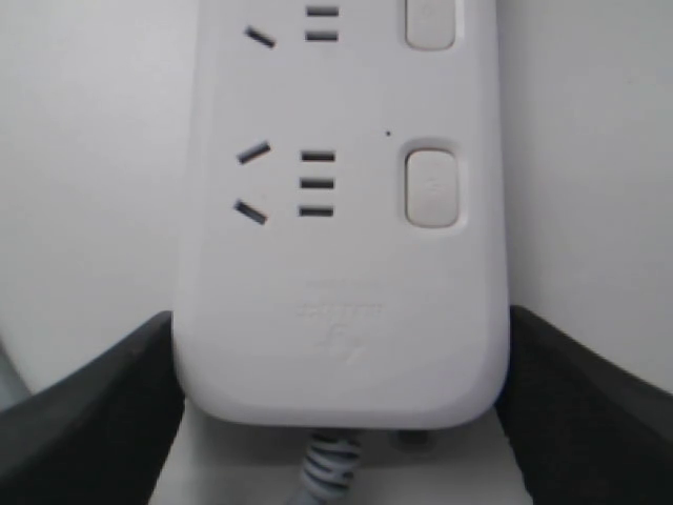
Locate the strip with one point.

(x=337, y=263)

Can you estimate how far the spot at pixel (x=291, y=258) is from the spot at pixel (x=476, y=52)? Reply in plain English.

Straight line: 6.3 cm.

